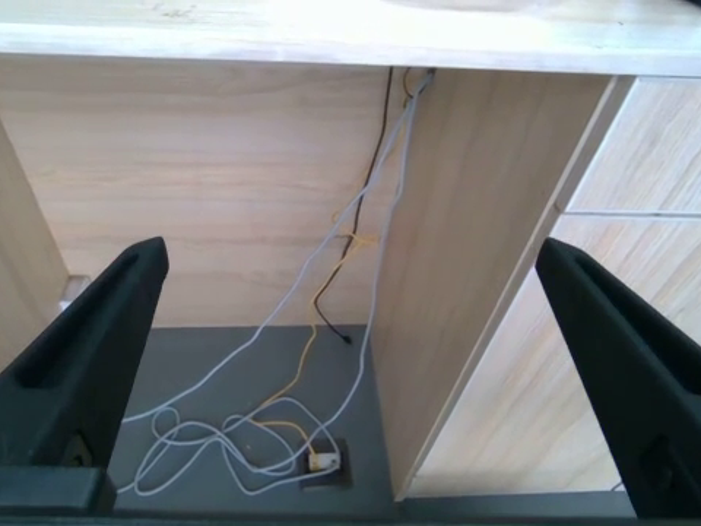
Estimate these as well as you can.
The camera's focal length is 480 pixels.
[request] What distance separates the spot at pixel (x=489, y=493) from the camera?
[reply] Around 1028 mm
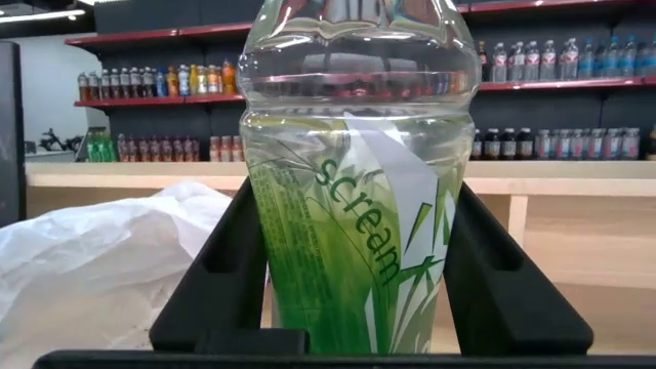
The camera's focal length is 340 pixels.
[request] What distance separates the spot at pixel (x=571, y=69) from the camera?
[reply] Around 1644 mm
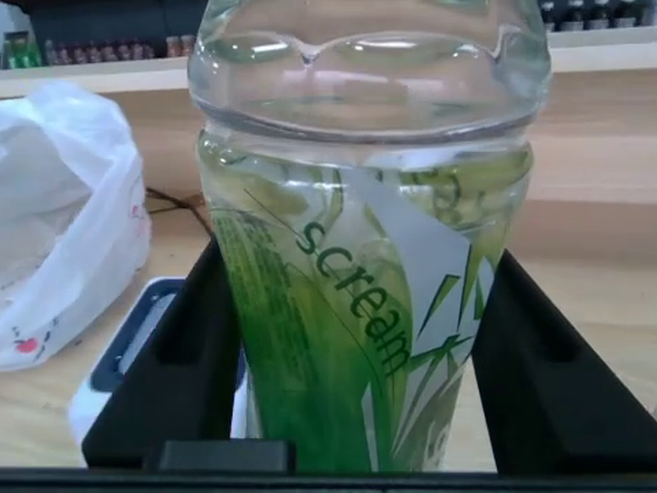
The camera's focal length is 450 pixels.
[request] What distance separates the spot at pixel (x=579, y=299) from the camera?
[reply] Around 378 mm
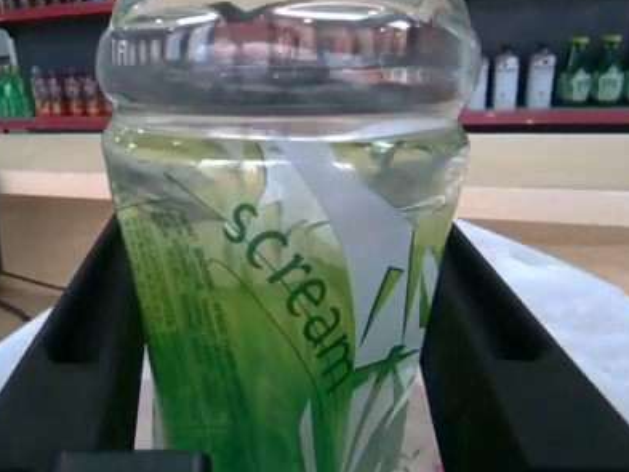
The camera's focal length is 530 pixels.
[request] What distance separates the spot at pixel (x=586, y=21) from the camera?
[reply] Around 1771 mm
